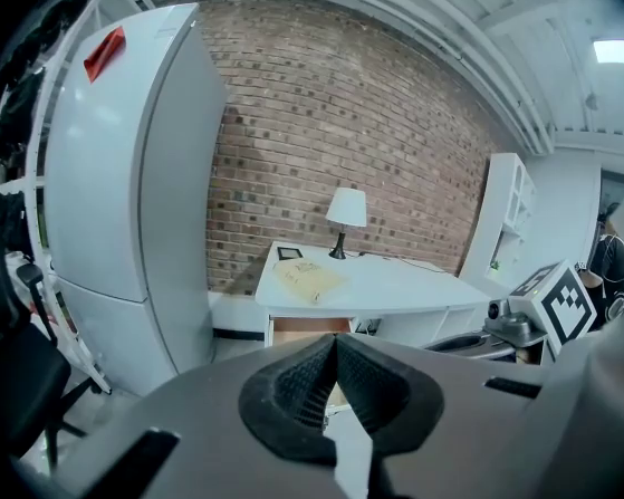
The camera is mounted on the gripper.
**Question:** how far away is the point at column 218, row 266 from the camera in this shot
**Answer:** 0.997 m, roughly.

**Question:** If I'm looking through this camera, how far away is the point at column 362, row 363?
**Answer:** The camera is 0.073 m from the point at column 362, row 363.

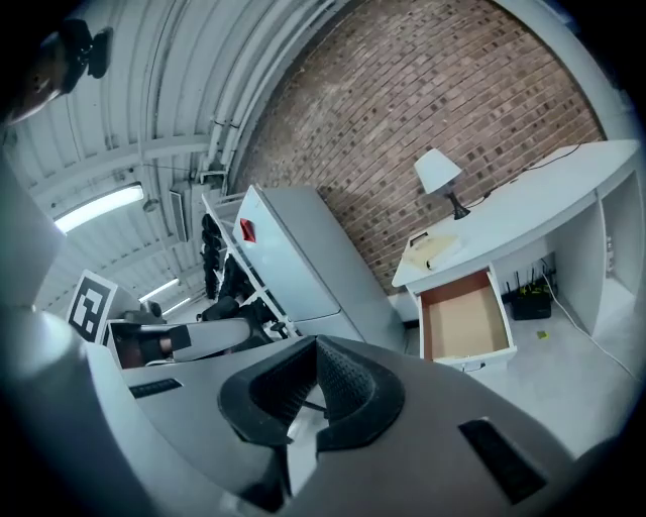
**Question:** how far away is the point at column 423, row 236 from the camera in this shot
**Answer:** 0.756 m, roughly.

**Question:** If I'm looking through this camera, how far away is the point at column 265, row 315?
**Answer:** The camera is 1.123 m from the point at column 265, row 315.

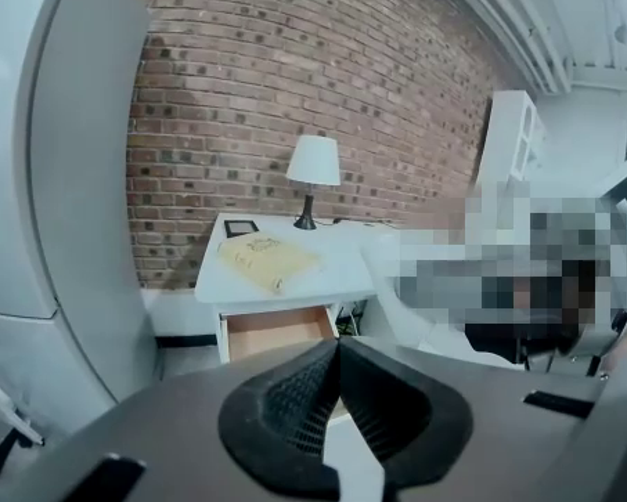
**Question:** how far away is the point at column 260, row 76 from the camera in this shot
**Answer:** 0.701 m, roughly.

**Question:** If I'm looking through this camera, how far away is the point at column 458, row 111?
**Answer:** The camera is 1.088 m from the point at column 458, row 111.

